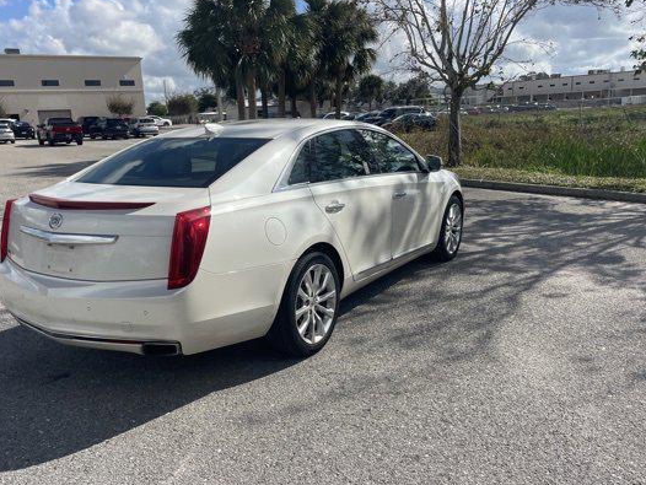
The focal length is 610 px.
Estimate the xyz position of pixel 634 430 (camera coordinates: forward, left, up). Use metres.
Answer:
(3.28, -1.68, -1.01)

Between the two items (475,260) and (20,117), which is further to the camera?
(20,117)

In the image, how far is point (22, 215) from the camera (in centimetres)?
394

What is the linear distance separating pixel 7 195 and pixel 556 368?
12584mm

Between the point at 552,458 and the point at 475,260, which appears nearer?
the point at 552,458

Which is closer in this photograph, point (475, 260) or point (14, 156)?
point (475, 260)

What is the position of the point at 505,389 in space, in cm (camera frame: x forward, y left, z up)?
(376, -113, -91)

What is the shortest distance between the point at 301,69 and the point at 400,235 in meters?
24.1

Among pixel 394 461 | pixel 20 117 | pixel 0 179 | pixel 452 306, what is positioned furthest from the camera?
pixel 20 117

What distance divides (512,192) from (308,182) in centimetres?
903

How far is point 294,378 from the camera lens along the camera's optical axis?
399 centimetres

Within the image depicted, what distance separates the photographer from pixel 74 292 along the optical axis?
3.51 metres

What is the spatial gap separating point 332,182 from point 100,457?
8.34ft

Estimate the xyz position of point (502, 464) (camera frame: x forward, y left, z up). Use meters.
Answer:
(2.98, -0.89, -1.10)

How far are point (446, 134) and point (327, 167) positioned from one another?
1507 centimetres

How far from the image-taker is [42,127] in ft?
127

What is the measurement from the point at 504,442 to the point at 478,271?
3.37 metres

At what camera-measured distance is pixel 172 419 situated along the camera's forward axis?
349 centimetres

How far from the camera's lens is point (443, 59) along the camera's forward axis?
50.3 feet

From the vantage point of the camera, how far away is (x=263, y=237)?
384cm

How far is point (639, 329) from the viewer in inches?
186

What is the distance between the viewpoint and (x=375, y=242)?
201 inches

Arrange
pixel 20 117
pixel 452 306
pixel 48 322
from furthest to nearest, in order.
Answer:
1. pixel 20 117
2. pixel 452 306
3. pixel 48 322
